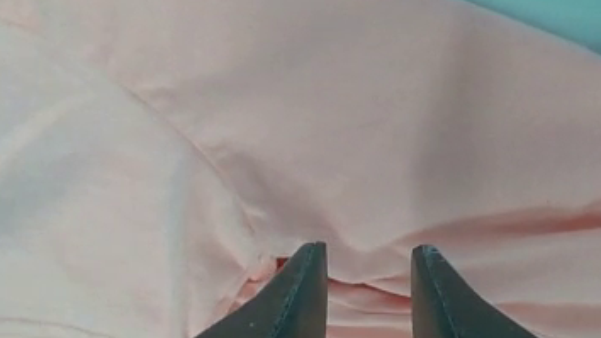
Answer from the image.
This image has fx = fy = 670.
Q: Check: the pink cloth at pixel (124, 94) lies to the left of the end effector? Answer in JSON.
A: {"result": true}
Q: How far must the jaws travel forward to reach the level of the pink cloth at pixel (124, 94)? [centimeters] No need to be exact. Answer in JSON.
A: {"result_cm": 11}
